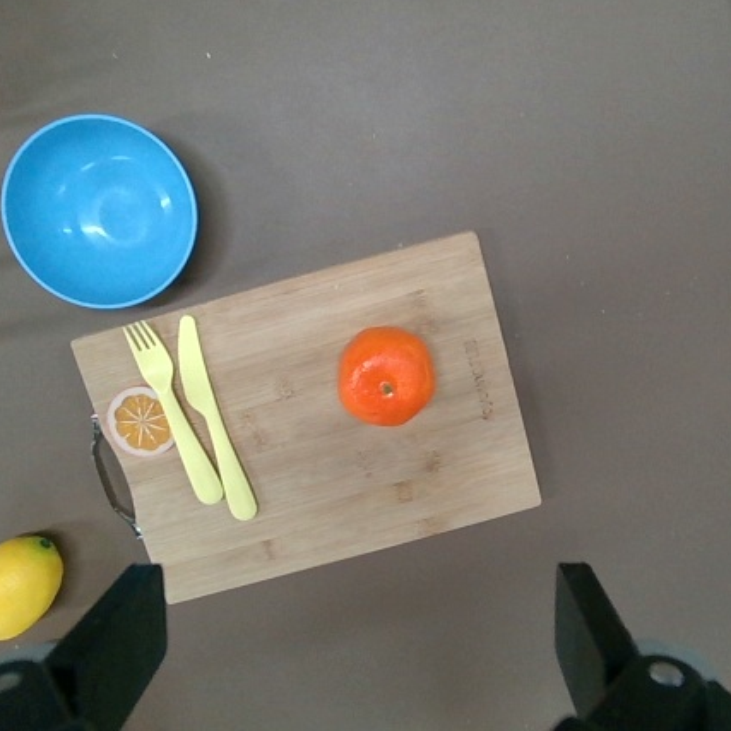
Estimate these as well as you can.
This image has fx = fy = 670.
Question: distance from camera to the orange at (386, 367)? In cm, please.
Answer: approximately 47.0 centimeters

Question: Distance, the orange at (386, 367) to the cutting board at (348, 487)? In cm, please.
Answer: approximately 13.3 centimeters

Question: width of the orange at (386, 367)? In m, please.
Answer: approximately 0.068 meters

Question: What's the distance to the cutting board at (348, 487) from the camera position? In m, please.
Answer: approximately 0.546 meters

